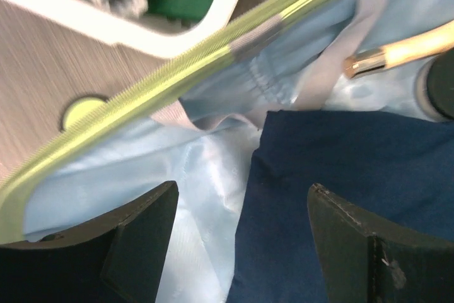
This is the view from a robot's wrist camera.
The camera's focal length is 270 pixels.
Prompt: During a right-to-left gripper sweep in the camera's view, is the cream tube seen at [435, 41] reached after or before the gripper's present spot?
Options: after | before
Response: before

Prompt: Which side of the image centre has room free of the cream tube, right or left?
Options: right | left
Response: left

